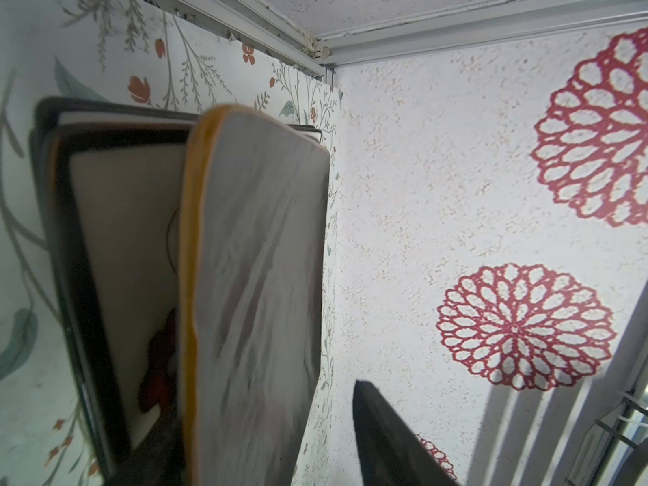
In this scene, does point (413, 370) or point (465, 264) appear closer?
point (465, 264)

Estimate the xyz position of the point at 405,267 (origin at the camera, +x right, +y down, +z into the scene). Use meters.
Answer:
(0.135, 0.040, 0.503)

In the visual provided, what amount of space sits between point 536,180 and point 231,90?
1.348 ft

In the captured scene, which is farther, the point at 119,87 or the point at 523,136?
the point at 523,136

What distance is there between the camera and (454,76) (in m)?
0.399

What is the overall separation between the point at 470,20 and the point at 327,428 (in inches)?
26.30

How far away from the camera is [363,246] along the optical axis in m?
0.514

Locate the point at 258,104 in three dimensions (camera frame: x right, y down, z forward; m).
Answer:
(-0.053, -0.101, 0.208)

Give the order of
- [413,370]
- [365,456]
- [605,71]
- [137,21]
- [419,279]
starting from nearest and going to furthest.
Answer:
[365,456], [137,21], [605,71], [419,279], [413,370]

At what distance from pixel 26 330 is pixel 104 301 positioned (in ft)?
0.164

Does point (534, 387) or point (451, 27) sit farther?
point (534, 387)

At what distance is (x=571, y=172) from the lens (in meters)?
0.398

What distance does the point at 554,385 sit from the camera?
1.594ft

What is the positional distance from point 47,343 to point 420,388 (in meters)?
0.603

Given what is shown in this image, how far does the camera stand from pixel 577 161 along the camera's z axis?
39.3cm

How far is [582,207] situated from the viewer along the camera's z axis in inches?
15.99

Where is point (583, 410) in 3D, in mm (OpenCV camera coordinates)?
(381, 234, 482)

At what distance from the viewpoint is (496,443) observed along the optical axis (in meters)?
0.550

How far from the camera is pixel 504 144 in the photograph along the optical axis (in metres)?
0.408

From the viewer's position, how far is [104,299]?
71 millimetres

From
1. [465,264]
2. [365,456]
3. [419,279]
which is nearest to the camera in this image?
[365,456]

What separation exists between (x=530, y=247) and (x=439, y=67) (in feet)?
0.876

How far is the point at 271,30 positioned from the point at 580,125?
382mm
